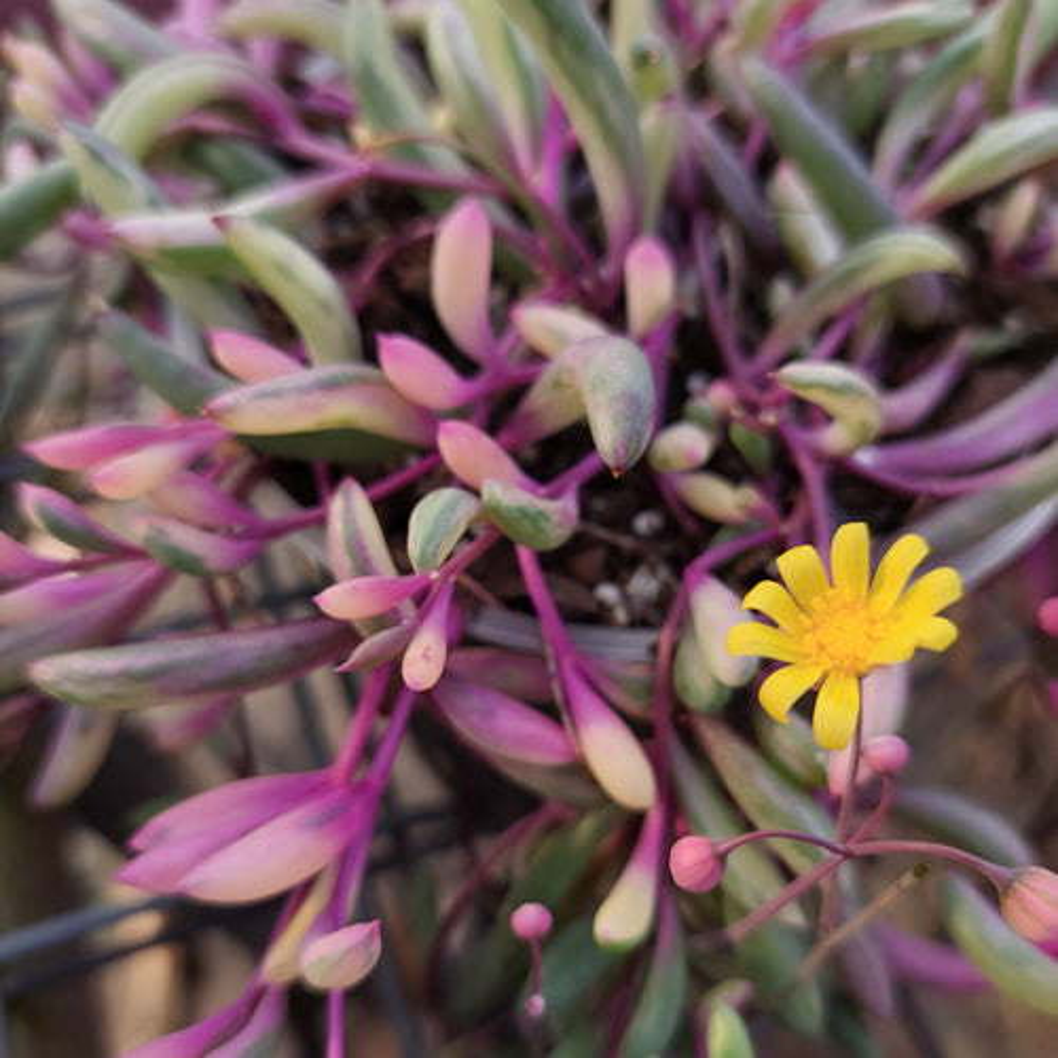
Work out how long the green leaf near <191, 665> is.
Answer:
My estimate is 2.5 cm.
From the camera, how far is the flower center disc?
Answer:
Roughly 11.2 cm from the viewpoint.
What would you say the width of the green leaf near <191, 665> is?
Answer:
About 0.5 cm.
